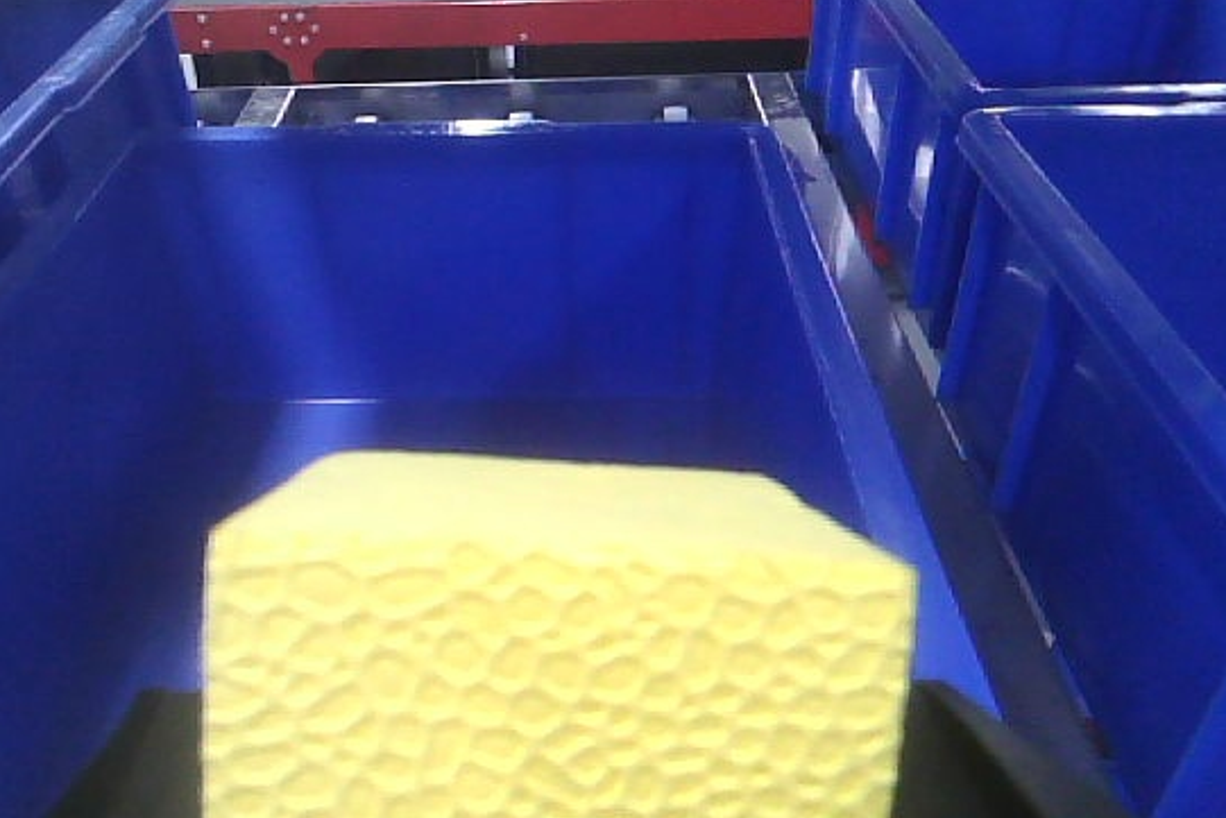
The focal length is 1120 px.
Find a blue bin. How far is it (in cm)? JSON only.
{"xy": [1102, 386], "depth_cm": 47.0}
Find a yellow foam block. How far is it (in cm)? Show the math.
Position in the image: (554, 721)
Endpoints: (205, 745), (896, 745)
Size in pixels = 896 - 205 = 691 px
Actual size: about 5.2 cm
Depth = focal length * actual size / size in pixels = 1120 * 5.2 / 691 = 8.4 cm
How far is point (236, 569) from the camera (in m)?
0.080
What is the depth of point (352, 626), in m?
0.081
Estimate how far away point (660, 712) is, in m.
0.083
